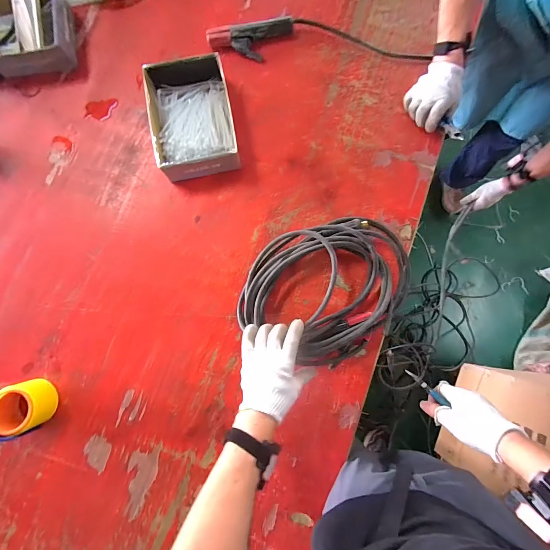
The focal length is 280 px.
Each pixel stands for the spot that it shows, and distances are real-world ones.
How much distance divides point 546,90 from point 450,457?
1.277 metres

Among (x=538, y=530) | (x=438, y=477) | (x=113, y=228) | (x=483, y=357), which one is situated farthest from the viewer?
(x=483, y=357)

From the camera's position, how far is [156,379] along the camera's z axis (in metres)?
0.613

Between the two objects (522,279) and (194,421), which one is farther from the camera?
(522,279)

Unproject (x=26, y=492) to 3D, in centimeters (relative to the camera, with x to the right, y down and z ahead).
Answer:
(-51.0, 44.6, 58.1)

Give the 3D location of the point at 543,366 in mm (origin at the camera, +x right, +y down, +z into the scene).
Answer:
(1189, 404, 1257)

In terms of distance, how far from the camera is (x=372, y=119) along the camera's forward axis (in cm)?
66.5

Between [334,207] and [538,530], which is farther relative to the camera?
[334,207]

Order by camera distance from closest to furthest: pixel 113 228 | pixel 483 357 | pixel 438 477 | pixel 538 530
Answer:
pixel 538 530
pixel 438 477
pixel 113 228
pixel 483 357

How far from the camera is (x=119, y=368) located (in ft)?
2.025

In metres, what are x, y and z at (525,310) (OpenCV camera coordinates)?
(1.241, 0.177, 1.408)

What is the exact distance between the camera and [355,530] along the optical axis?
411 mm

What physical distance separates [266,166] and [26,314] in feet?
2.082

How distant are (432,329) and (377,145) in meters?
1.034

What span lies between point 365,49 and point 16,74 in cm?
83.6

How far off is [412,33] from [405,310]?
3.551 ft

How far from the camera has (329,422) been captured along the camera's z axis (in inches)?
23.32

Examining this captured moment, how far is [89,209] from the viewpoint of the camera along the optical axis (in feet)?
2.176

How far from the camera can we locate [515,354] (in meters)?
1.372

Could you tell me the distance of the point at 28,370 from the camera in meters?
0.610

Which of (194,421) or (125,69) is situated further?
(125,69)

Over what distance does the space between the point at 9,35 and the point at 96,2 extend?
242 millimetres

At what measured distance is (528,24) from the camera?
0.728 m
